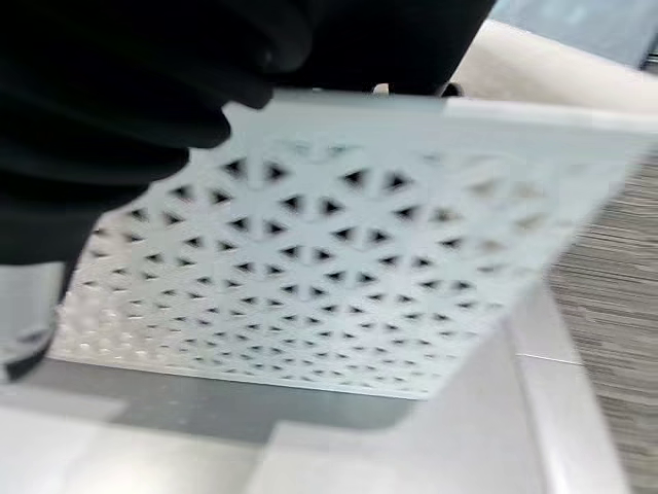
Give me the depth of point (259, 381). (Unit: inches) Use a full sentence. The depth of point (259, 381) is 7.0 in.
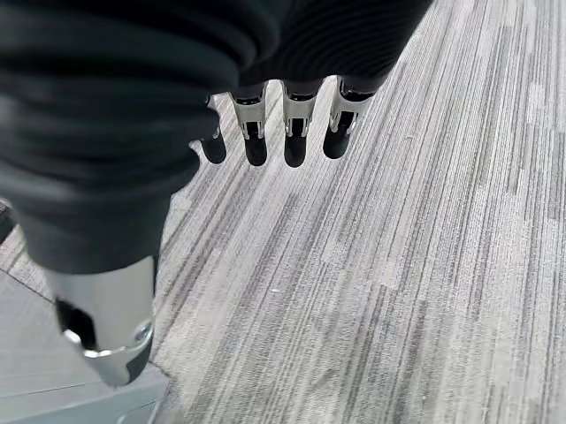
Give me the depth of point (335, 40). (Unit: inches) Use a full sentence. The depth of point (335, 40) is 2.8 in.
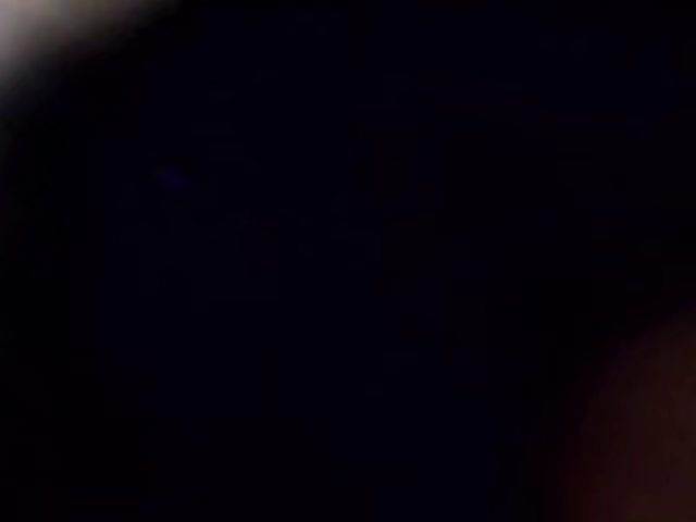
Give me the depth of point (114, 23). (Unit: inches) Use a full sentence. The depth of point (114, 23) is 1.8 in.
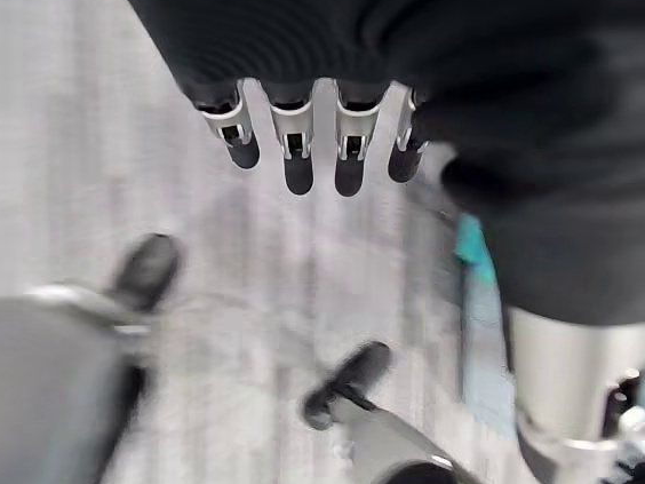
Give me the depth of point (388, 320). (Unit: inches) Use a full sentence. The depth of point (388, 320) is 23.9 in.
